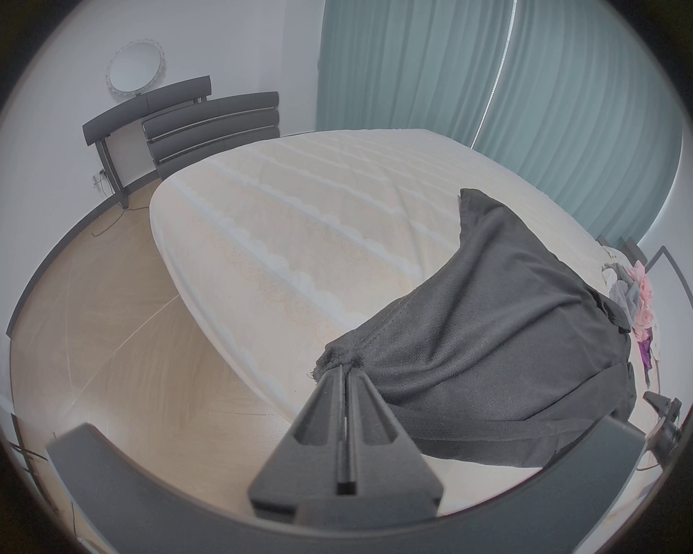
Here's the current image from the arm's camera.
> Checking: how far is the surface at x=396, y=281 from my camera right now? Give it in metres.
Its depth is about 0.159 metres.
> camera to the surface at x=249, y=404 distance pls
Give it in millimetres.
Estimated at 402 millimetres.
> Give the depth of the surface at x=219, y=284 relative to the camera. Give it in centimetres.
Somewhere near 14.4 centimetres.
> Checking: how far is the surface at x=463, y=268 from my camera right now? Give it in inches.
Its depth is about 6.1 inches.
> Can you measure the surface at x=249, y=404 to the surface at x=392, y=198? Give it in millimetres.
Just about 572 millimetres.
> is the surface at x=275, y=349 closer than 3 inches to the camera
nope
